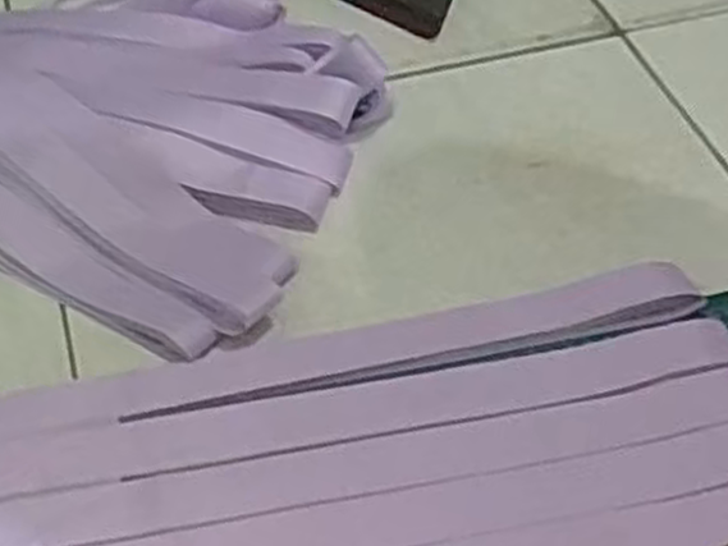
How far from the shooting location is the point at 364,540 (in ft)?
1.446

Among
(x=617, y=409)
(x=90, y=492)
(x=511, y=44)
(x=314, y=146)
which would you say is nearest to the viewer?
(x=90, y=492)

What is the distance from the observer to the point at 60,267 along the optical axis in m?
0.537

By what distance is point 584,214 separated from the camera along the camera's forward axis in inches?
23.74

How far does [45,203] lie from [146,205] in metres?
0.056

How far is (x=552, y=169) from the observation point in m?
0.621

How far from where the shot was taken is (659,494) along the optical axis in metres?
0.466

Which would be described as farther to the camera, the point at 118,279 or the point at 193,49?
the point at 193,49

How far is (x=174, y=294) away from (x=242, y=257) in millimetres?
48

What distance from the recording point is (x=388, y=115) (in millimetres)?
631

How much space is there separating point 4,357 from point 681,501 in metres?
0.338

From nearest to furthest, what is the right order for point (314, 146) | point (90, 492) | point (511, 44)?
1. point (90, 492)
2. point (314, 146)
3. point (511, 44)

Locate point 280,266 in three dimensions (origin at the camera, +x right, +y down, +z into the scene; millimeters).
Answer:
(-46, -3, 551)

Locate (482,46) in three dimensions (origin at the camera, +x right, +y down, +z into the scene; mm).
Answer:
(77, -149, 693)

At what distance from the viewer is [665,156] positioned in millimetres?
638

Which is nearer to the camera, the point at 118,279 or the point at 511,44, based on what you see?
the point at 118,279

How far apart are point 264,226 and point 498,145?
0.158 meters

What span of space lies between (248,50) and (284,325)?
0.201m

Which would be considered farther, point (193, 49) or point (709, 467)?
point (193, 49)

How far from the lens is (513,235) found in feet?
1.936

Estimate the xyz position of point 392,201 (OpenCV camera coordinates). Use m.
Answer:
(0.015, -0.041, 0.598)

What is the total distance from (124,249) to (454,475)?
0.216m

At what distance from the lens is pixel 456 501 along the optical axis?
45.7 centimetres
